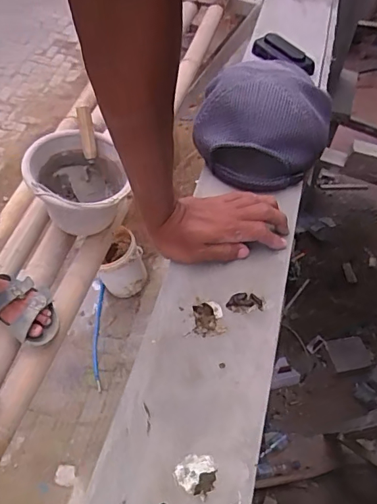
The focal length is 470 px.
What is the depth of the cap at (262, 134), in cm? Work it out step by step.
Endpoints: (192, 127), (330, 127)
True size ≈ 17.3 cm
Apparent size = 330 − 192 = 138 px
Depth = focal length × true size / apparent size = 470 × 17.3 / 138 = 58.9 cm
